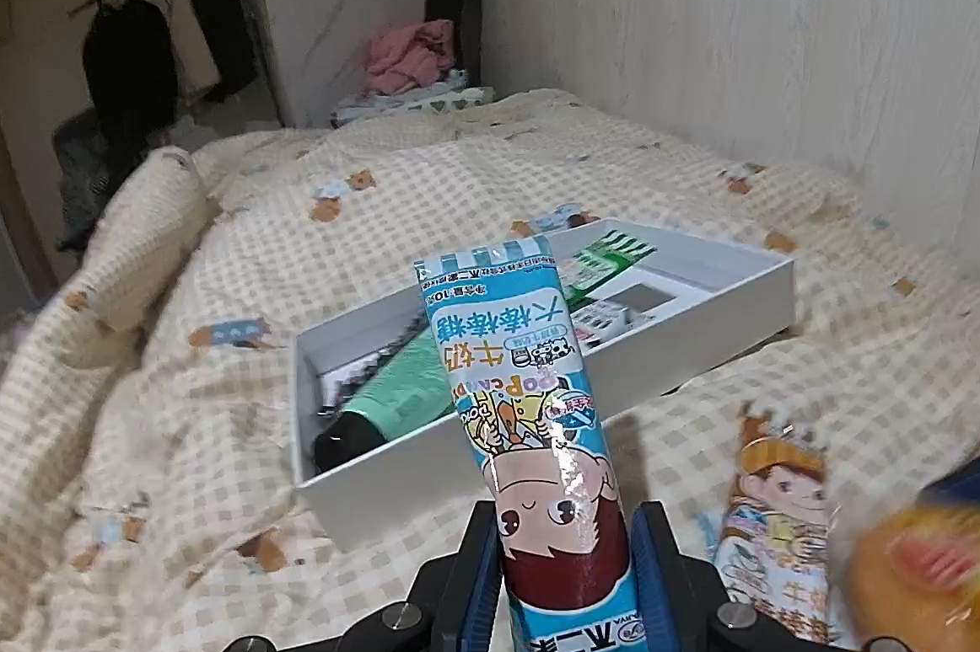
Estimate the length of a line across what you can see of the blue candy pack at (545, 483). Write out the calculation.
Actual size ~ 2.8 cm
Edges: (492, 495), (612, 469)
Size in the image = sqrt((612 - 492)**2 + (495 - 469)**2) = 123 px
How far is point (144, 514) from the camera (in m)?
0.250
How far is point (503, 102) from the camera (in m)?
1.102
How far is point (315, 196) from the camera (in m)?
0.453
